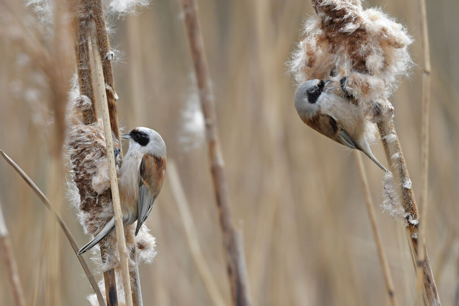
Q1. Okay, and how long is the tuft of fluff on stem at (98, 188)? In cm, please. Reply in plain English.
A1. Measured end to end, the tuft of fluff on stem at (98, 188) is approximately 12.9 cm.

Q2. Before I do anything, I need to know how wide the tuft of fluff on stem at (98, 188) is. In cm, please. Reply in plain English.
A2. Measured across, the tuft of fluff on stem at (98, 188) comes to 3.5 cm.

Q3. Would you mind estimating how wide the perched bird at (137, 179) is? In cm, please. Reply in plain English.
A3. The estimated width of the perched bird at (137, 179) is 3.2 cm.

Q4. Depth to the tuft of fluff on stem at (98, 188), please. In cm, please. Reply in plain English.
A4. The tuft of fluff on stem at (98, 188) sits 37.2 cm from the camera.

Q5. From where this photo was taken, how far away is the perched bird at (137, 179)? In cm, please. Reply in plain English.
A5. The scene depth at the perched bird at (137, 179) is 43.9 cm.

